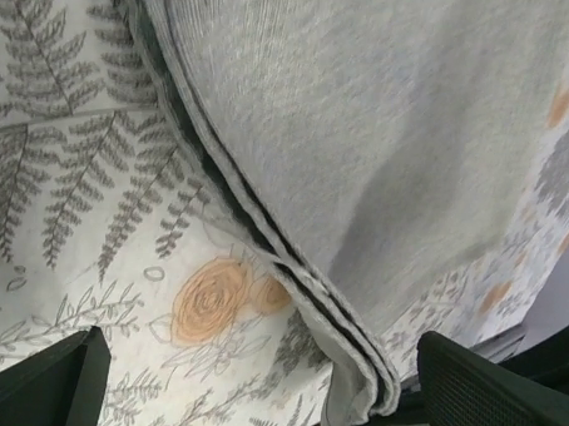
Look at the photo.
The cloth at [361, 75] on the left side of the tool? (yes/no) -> no
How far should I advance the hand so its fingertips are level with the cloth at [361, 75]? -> About 95 mm, forward only.
